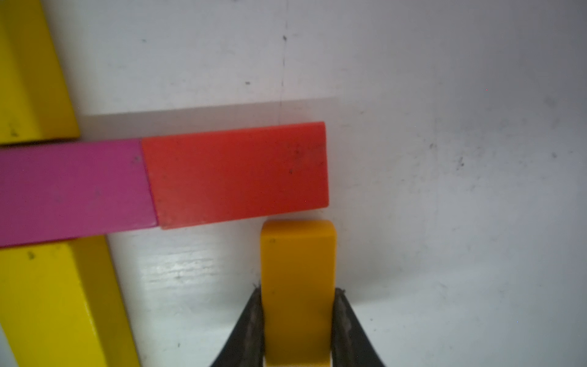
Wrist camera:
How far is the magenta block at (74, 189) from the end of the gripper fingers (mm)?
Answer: My estimate: 91 millimeters.
